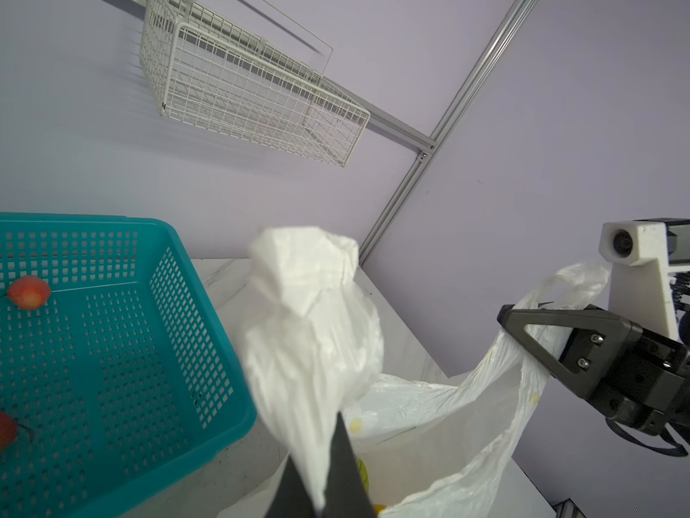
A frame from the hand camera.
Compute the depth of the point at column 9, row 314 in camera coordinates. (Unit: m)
~0.341 meters
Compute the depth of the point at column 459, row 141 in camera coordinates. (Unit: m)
~0.792 meters
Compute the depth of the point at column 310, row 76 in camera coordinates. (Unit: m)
~0.483 meters
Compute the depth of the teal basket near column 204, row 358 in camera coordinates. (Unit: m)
~0.374 meters
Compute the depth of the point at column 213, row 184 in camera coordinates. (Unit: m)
~0.533 meters
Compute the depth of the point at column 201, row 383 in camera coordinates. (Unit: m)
~0.375 meters
